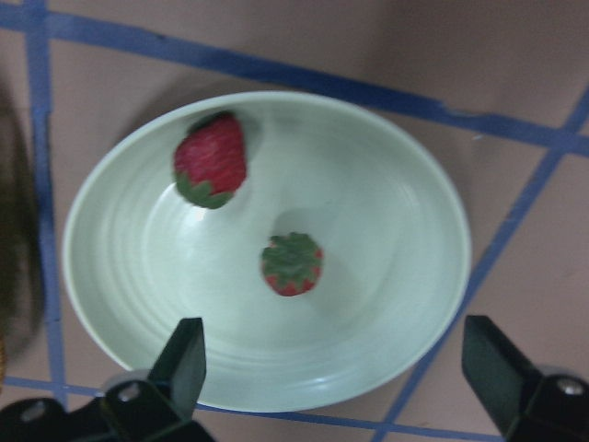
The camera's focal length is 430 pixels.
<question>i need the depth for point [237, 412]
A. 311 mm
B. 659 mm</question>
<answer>A.</answer>
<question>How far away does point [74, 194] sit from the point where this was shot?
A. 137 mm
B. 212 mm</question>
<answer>B.</answer>
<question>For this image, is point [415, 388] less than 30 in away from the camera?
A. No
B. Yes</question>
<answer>B.</answer>
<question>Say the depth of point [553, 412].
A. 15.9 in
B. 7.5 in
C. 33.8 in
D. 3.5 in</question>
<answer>D.</answer>
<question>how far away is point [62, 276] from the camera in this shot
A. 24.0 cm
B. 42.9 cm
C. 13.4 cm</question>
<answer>A.</answer>
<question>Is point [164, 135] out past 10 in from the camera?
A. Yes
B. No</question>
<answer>B.</answer>
